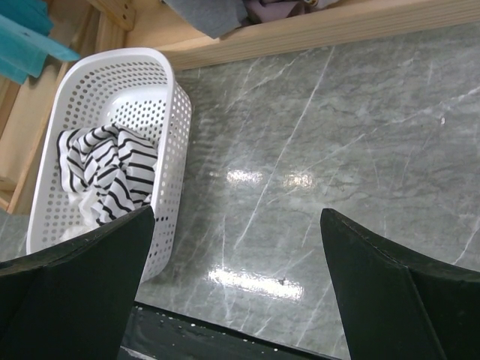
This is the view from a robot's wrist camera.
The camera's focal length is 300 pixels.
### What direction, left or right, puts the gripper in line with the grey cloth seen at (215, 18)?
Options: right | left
left

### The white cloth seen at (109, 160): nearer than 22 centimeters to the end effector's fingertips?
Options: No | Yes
No

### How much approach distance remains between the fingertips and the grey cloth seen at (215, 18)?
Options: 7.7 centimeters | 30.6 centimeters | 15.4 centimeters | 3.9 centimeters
30.6 centimeters

